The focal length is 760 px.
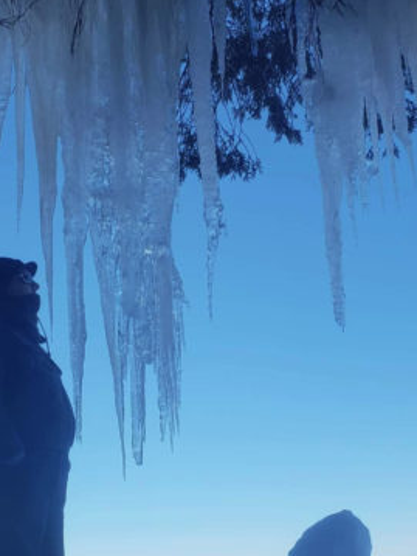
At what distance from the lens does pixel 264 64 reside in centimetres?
331

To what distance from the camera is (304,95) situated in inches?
105

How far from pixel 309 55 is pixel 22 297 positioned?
5.76 feet

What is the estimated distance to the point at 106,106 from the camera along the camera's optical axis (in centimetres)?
271

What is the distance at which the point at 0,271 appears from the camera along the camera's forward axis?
3596 mm

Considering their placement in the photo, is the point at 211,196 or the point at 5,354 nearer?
the point at 211,196

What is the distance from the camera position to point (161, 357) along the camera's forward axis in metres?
2.98

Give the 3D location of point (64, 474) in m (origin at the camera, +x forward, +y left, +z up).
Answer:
(3.50, 0.68, -0.92)

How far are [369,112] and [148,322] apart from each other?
1.09 meters

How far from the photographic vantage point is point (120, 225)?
277cm

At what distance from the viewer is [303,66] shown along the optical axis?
103 inches

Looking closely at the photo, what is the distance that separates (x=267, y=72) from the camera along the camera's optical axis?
335 cm

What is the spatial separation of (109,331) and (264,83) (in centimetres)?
131

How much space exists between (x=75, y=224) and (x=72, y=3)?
0.74 m

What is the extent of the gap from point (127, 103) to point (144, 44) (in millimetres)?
201

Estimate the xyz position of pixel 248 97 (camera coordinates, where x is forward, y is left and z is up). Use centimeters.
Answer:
(346, -17, 79)

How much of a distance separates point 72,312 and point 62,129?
0.69 m

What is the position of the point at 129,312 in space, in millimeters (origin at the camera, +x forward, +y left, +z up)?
(2872, 300, -133)

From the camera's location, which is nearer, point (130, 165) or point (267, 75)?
point (130, 165)

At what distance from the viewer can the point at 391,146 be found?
109 inches

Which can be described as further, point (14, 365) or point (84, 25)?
point (14, 365)
